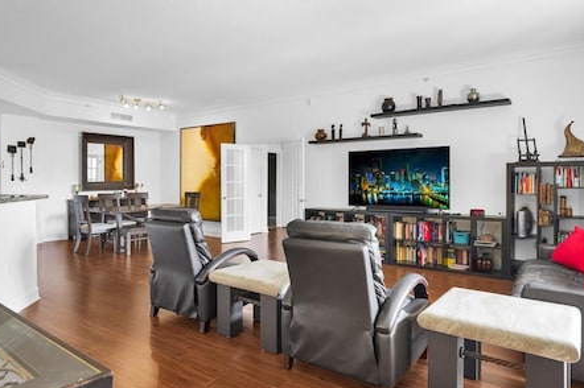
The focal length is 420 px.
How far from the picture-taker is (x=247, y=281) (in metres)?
3.10

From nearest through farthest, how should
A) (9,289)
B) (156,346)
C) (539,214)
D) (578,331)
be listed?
(578,331)
(156,346)
(9,289)
(539,214)

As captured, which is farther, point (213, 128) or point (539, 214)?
point (213, 128)

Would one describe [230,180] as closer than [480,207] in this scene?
No

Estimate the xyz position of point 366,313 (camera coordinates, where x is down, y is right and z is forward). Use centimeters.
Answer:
(67, 41, 245)

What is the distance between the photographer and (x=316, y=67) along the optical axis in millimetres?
5852

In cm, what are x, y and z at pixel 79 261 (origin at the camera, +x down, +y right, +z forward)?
(100, -314, 605)

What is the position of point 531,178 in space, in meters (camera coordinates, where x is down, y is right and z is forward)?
(-0.20, 2.93, 5.43)

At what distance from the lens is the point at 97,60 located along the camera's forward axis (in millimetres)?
5183

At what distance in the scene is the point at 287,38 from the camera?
4.57m

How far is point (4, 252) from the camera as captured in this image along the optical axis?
367 cm

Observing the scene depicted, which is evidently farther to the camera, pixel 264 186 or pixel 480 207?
pixel 264 186

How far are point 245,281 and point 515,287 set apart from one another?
227cm

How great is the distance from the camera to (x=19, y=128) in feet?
24.2

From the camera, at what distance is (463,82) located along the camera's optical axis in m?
6.01

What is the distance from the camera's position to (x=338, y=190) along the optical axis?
7225 millimetres

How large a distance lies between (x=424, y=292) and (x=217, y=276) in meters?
1.52

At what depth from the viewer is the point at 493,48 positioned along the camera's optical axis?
17.1ft

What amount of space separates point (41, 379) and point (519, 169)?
19.0 ft

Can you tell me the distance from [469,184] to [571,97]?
1564 mm

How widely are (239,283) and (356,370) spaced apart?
1.04m

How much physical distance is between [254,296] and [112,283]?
7.61 ft

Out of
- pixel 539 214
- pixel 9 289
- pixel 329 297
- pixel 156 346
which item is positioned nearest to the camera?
pixel 329 297
